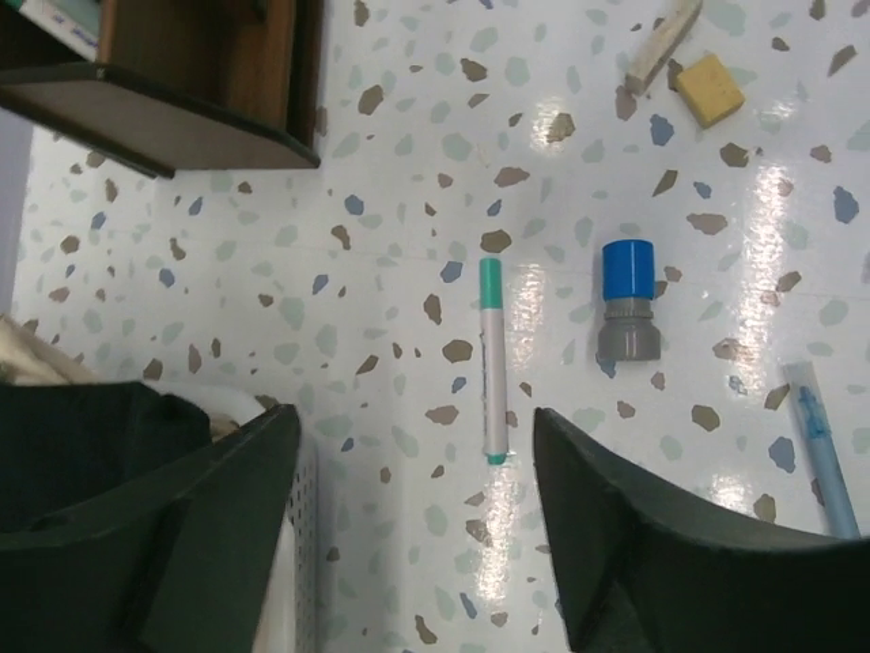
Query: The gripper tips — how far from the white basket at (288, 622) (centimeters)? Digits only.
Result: 15.2
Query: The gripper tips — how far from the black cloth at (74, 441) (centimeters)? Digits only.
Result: 17.5
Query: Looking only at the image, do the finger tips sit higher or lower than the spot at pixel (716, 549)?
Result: higher
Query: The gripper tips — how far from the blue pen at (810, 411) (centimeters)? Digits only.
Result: 23.2
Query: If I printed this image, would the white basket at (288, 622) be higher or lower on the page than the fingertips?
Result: lower
